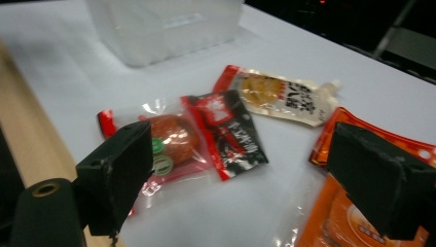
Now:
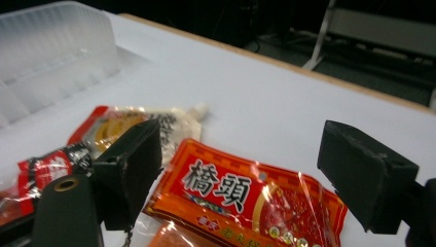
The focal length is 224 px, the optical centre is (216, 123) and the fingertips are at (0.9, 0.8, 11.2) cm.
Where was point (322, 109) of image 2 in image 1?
out of view
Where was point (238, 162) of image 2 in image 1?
[392, 137]
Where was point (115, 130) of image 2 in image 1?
[260, 86]
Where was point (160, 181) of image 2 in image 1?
[318, 140]
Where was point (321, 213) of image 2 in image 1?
out of view
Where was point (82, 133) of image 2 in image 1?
[226, 84]
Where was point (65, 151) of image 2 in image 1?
[221, 96]
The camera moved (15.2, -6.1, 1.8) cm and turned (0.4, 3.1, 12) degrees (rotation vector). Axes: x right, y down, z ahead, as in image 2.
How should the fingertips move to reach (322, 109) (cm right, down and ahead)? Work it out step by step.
In image 1: out of view, so can't triangulate
Depth ≈ 32.0 cm
Right of the camera = (x - centre x) * depth / focal length = (322 - 216) * 32.0 / 224 = 15.1 cm
Down from the camera = (y - centre y) * depth / focal length = (109 - 123) * 32.0 / 224 = -2.0 cm
Offset = (right, down, depth) - fingertips = (15.1, -2.0, 32.0) - (0.9, 0.8, 11.2) = (14.2, -2.8, 20.8) cm
If I closed now, would that point be between the fingertips? no
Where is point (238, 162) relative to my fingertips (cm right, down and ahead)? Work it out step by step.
In image 1: (392, 137)
Lens distortion: small
Without the rotation = (392, 137) rotated by (-0.4, -3.1, -12) degrees = (373, 104)
Disparity in x = 373 - 238 = 135 px
Pixels from centre = 373 - 216 = 157 px
Depth = (focal length * move right - pixels from centre * move ahead) / disparity = (224 * 15.2 - 157 * 1.8) / 135 = (3404.8 - 282.6) / 135 = 3122.2 / 135 = 23.1 cm
Right of the camera = (x - centre x) * depth / focal length = (238 - 216) * 23.1 / 224 = 2.3 cm
Down from the camera = (y - centre y) * depth / focal length = (162 - 123) * 23.1 / 224 = 4.0 cm
Offset = (right, down, depth) - fingertips = (2.3, 4.0, 23.1) - (0.9, 0.8, 11.2) = (1.4, 3.2, 11.9) cm
If I closed now, would that point be between the fingertips? no
